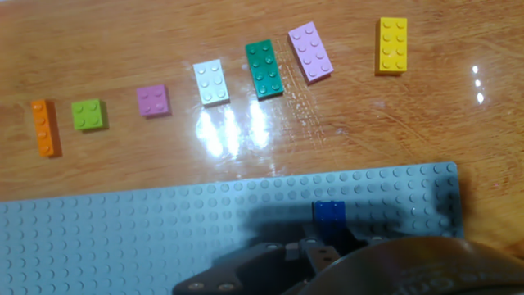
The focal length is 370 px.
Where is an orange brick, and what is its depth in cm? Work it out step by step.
Pixel: (42, 106)
Opposite edges: (41, 100), (51, 155)
Apparent span = √((51 − 41)² + (155 − 100)²) = 56 px
True span ≈ 3.2 cm
Distance = focal length × true span ÷ apparent span = 370 × 3.2 ÷ 56 = 21.1 cm
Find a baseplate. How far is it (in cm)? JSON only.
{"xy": [124, 242], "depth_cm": 21.6}
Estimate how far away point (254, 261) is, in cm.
12.2
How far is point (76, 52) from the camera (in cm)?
22.4
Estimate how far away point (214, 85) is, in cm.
21.6
